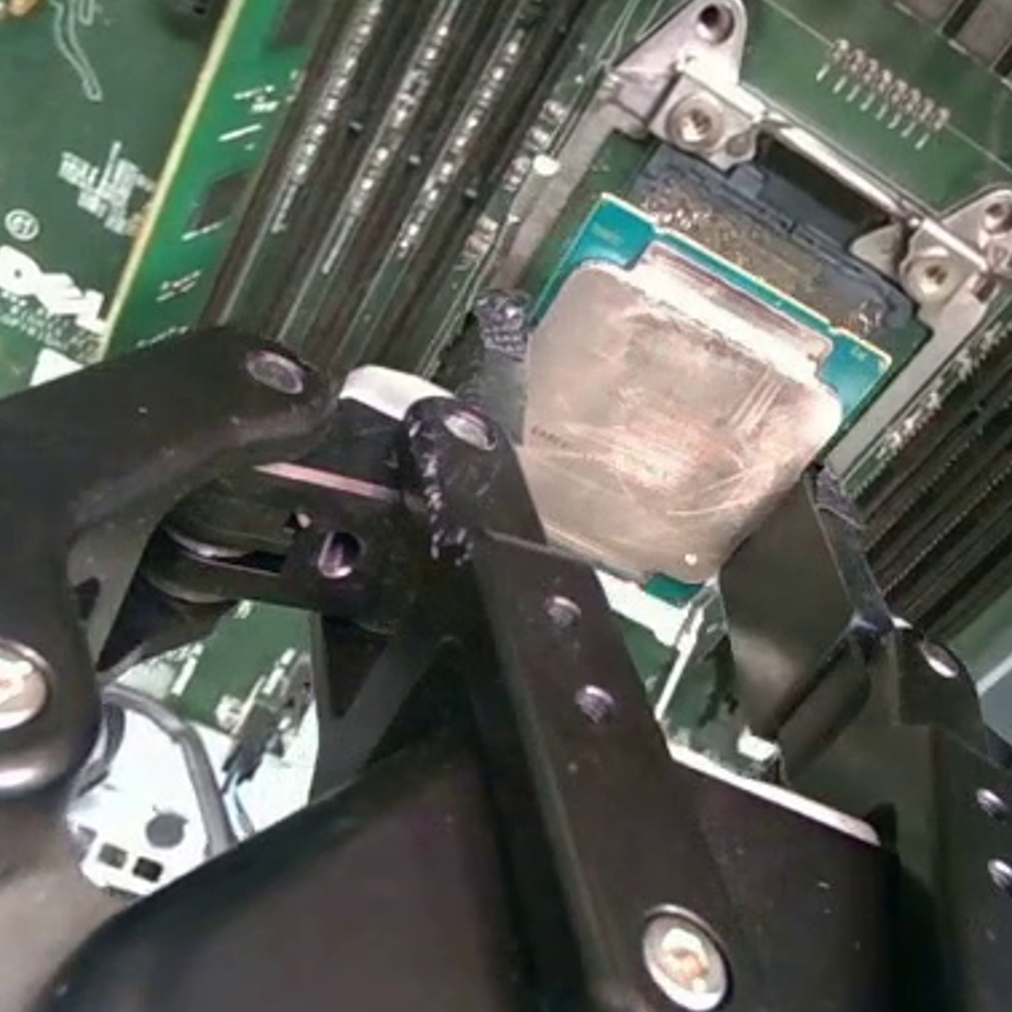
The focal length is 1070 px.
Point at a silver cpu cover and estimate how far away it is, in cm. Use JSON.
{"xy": [678, 402], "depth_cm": 14.1}
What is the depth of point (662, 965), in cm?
6.1
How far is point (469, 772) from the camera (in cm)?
7.6
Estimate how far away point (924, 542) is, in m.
0.21
